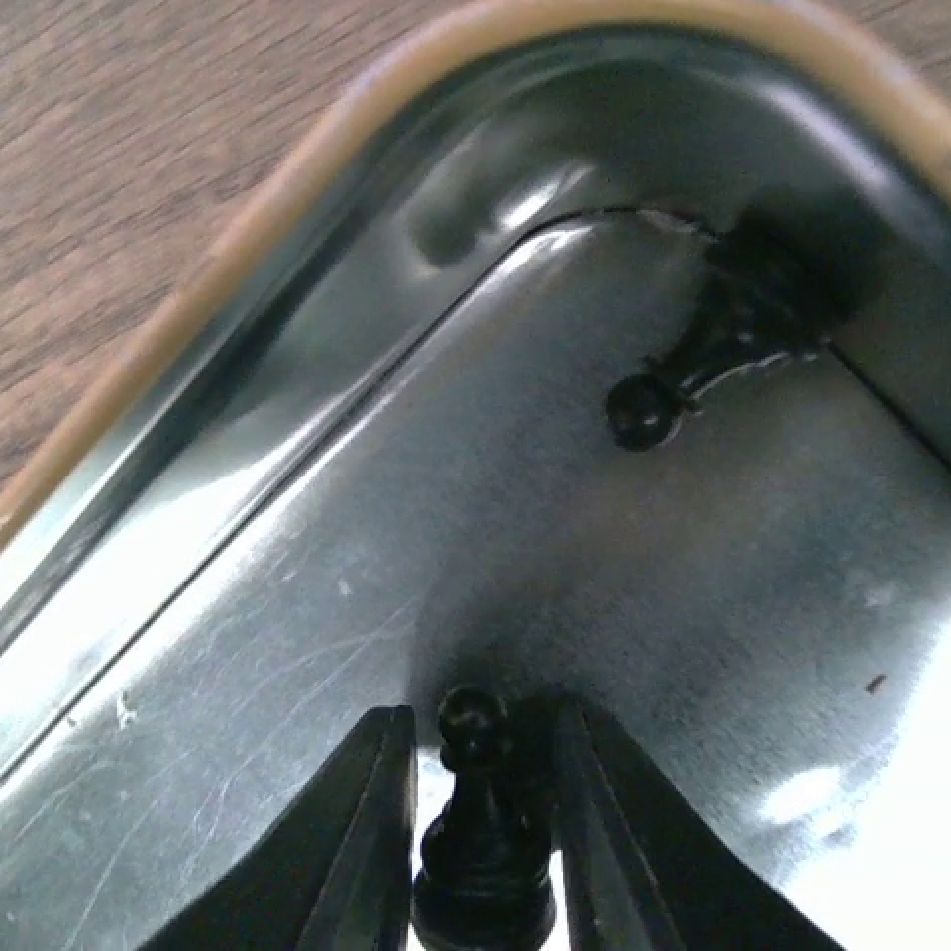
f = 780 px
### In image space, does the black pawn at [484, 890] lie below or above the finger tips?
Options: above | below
below

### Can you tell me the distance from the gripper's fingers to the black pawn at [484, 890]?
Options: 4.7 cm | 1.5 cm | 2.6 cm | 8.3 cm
1.5 cm

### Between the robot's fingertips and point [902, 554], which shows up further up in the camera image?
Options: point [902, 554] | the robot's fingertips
point [902, 554]

